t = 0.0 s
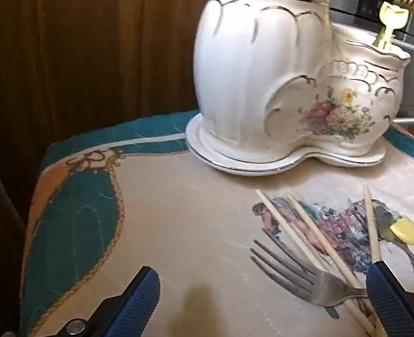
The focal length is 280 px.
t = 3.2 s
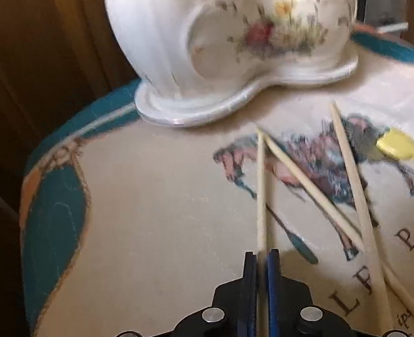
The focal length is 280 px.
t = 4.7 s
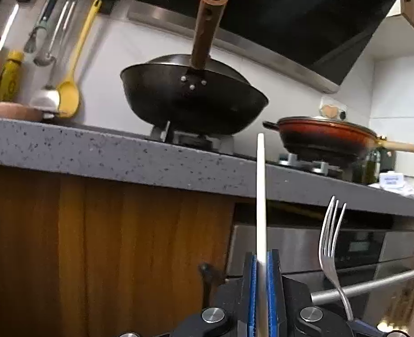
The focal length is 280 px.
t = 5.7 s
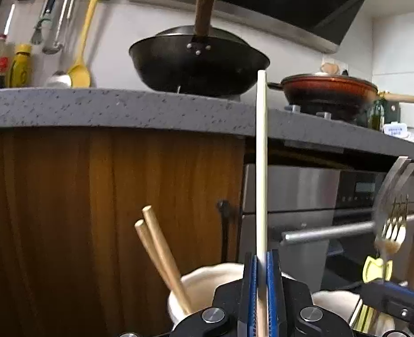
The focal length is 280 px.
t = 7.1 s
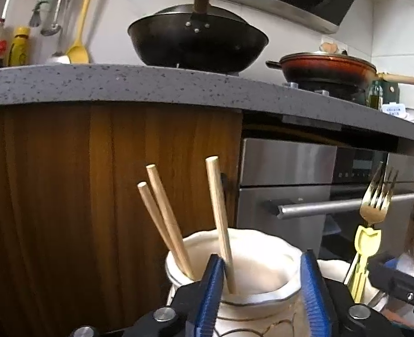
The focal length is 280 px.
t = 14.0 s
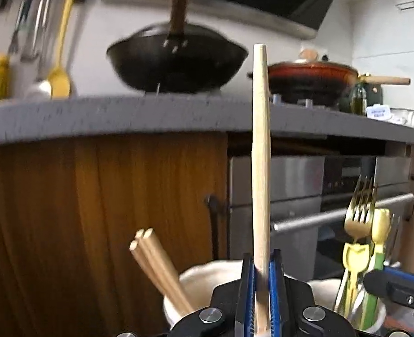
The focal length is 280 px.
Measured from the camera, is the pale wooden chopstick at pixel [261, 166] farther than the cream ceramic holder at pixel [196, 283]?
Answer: no
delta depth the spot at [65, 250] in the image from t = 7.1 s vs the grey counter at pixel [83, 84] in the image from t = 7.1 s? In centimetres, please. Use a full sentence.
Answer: The difference in camera distance, the spot at [65, 250] in the image from t = 7.1 s minus the grey counter at pixel [83, 84] in the image from t = 7.1 s, is 5.0 cm.
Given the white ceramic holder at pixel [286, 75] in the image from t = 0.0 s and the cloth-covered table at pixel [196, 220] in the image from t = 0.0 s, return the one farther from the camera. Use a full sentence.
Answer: Comparing the white ceramic holder at pixel [286, 75] in the image from t = 0.0 s with the cloth-covered table at pixel [196, 220] in the image from t = 0.0 s, the object at greater depth is the cloth-covered table.
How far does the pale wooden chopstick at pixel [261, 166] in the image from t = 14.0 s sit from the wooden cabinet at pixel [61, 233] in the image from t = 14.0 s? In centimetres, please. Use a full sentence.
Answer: The wooden cabinet at pixel [61, 233] in the image from t = 14.0 s and the pale wooden chopstick at pixel [261, 166] in the image from t = 14.0 s sit about 31.0 cm from each other.
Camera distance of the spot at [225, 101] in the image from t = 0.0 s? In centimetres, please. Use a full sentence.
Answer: The spot at [225, 101] in the image from t = 0.0 s lies at roughly 17.2 cm from the camera.
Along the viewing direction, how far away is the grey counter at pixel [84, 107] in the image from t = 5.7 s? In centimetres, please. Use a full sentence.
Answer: The distance between the lens and the grey counter at pixel [84, 107] in the image from t = 5.7 s is 29.1 cm.
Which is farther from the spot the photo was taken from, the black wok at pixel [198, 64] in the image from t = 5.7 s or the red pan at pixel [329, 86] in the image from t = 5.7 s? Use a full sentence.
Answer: Of the black wok at pixel [198, 64] in the image from t = 5.7 s and the red pan at pixel [329, 86] in the image from t = 5.7 s, the more distant from the viewpoint is the red pan.
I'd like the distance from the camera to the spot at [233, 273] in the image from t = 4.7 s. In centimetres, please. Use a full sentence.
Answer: Seen from the camera, the spot at [233, 273] in the image from t = 4.7 s lies at a depth of 36.4 cm.
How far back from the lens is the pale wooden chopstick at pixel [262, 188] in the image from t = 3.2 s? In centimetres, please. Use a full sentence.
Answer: From the lens, the pale wooden chopstick at pixel [262, 188] in the image from t = 3.2 s is about 15.5 cm away.
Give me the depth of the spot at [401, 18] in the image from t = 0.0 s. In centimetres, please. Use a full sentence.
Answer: The spot at [401, 18] in the image from t = 0.0 s lies at roughly 17.6 cm from the camera.
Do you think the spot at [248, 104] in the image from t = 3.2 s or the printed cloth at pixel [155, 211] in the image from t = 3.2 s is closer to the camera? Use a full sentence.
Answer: Between the spot at [248, 104] in the image from t = 3.2 s and the printed cloth at pixel [155, 211] in the image from t = 3.2 s, the one more in the foreground is the printed cloth at pixel [155, 211] in the image from t = 3.2 s.
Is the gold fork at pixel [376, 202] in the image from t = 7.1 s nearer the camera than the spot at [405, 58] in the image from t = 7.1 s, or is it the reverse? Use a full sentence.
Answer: For the gold fork at pixel [376, 202] in the image from t = 7.1 s versus the spot at [405, 58] in the image from t = 7.1 s, closer to the camera is the gold fork at pixel [376, 202] in the image from t = 7.1 s.
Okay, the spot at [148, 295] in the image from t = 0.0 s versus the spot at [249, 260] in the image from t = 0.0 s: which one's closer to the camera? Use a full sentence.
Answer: Between the spot at [148, 295] in the image from t = 0.0 s and the spot at [249, 260] in the image from t = 0.0 s, the one more in the foreground is the spot at [148, 295] in the image from t = 0.0 s.
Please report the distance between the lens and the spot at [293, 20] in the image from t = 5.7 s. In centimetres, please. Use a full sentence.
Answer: Looking through the camera, the spot at [293, 20] in the image from t = 5.7 s is about 95.7 cm away.
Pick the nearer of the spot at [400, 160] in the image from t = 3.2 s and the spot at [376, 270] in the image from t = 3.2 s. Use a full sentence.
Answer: Between the spot at [376, 270] in the image from t = 3.2 s and the spot at [400, 160] in the image from t = 3.2 s, the nearer to the camera turns out to be the spot at [376, 270] in the image from t = 3.2 s.
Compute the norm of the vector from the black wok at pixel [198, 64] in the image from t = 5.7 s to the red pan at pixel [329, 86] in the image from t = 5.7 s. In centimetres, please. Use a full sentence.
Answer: Measured in 3D, the distance from the black wok at pixel [198, 64] in the image from t = 5.7 s to the red pan at pixel [329, 86] in the image from t = 5.7 s is 39.3 cm.
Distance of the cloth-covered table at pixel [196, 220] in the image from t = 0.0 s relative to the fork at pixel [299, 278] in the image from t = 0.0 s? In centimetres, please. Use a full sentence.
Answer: The Euclidean distance from the fork at pixel [299, 278] in the image from t = 0.0 s to the cloth-covered table at pixel [196, 220] in the image from t = 0.0 s measures 7.6 cm.
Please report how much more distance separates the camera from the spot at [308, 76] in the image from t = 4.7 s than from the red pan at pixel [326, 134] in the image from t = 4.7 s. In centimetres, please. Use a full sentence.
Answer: Relative to the camera, the spot at [308, 76] in the image from t = 4.7 s is deeper than the red pan at pixel [326, 134] in the image from t = 4.7 s by 33.3 cm.
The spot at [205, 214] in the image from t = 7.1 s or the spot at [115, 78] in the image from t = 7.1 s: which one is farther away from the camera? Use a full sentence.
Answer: When the spot at [205, 214] in the image from t = 7.1 s and the spot at [115, 78] in the image from t = 7.1 s are compared by camera distance, the farther is the spot at [205, 214] in the image from t = 7.1 s.
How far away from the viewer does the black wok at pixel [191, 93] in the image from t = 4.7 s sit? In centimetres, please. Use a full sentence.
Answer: The camera is separated from the black wok at pixel [191, 93] in the image from t = 4.7 s by 51.4 cm.
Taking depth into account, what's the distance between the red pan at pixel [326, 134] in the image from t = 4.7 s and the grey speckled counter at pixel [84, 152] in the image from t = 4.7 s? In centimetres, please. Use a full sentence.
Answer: The red pan at pixel [326, 134] in the image from t = 4.7 s and the grey speckled counter at pixel [84, 152] in the image from t = 4.7 s sit about 63.1 cm from each other.
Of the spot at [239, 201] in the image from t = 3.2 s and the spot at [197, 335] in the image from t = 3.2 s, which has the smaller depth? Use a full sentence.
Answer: Measured from the camera, the closer of the spot at [239, 201] in the image from t = 3.2 s and the spot at [197, 335] in the image from t = 3.2 s is the spot at [197, 335] in the image from t = 3.2 s.
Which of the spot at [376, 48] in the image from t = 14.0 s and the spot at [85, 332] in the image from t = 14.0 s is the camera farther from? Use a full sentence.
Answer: Depth comparison of the spot at [376, 48] in the image from t = 14.0 s and the spot at [85, 332] in the image from t = 14.0 s: the farther is the spot at [376, 48] in the image from t = 14.0 s.
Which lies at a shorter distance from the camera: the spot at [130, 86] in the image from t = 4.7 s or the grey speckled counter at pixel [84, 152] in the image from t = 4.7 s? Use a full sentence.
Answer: Comparing how far the spot at [130, 86] in the image from t = 4.7 s and the grey speckled counter at pixel [84, 152] in the image from t = 4.7 s are from the camera, the nearer is the grey speckled counter at pixel [84, 152] in the image from t = 4.7 s.
